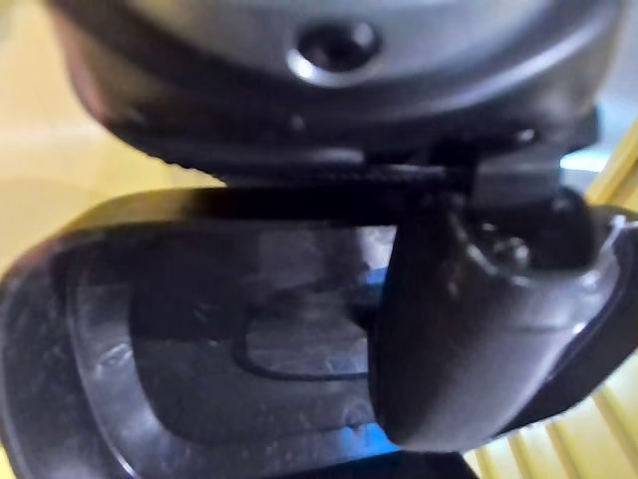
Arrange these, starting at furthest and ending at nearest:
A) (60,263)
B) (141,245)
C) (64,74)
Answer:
(64,74), (141,245), (60,263)

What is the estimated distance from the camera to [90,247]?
0.217 feet

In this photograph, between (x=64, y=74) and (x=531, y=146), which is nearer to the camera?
(x=531, y=146)

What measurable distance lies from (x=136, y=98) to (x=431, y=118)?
0.156ft

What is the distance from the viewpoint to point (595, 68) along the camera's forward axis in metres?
0.039

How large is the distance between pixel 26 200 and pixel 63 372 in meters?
0.084

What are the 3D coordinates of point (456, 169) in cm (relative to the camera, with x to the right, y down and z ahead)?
(2.1, -1.5, 5.2)

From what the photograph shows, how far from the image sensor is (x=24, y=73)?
11.3 centimetres

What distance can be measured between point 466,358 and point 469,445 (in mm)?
32

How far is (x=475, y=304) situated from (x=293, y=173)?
4.3 centimetres

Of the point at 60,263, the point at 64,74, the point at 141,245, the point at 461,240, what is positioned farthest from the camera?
the point at 64,74

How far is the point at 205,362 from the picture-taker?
11.1 cm

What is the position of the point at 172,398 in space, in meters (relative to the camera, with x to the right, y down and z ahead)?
(-0.058, 0.052, 0.109)

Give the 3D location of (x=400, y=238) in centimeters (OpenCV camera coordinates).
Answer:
(1.4, -0.4, 6.3)

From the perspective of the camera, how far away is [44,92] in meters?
0.124

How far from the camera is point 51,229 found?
13.4 cm

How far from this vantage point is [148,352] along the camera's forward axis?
0.105 meters

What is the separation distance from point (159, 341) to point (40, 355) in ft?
0.115

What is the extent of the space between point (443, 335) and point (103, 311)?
0.322ft

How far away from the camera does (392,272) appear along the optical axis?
66 mm

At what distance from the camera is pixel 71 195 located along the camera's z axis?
0.143m

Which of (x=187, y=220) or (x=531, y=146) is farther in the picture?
(x=187, y=220)

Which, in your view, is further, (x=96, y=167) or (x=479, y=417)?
(x=96, y=167)
